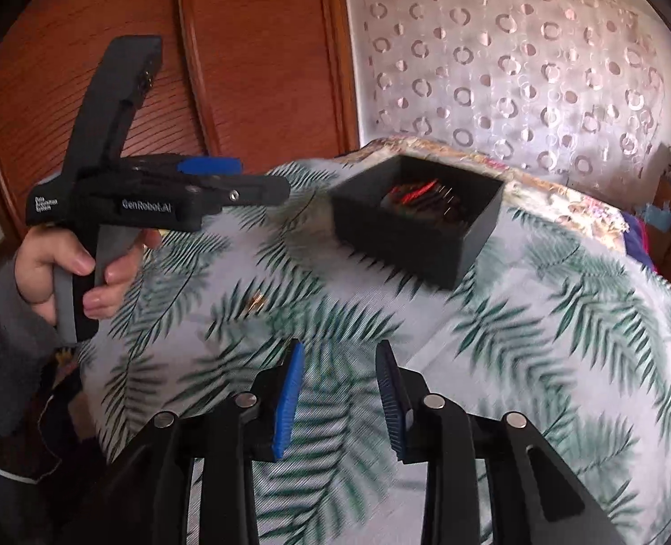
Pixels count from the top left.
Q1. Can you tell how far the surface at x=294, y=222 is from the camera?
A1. 317 mm.

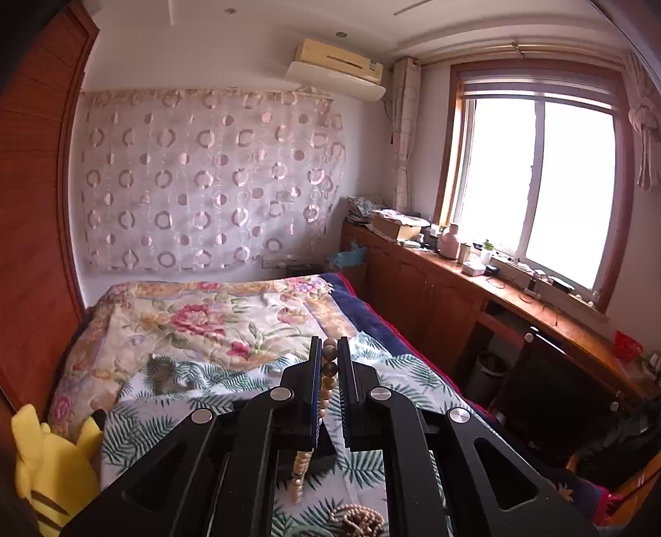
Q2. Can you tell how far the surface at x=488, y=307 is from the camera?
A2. 1214 mm.

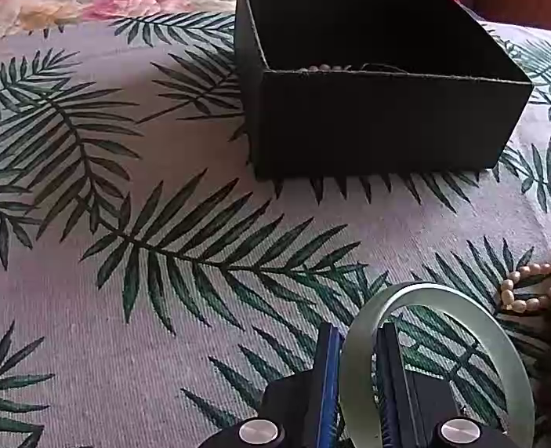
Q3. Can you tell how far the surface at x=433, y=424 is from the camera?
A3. 80 mm.

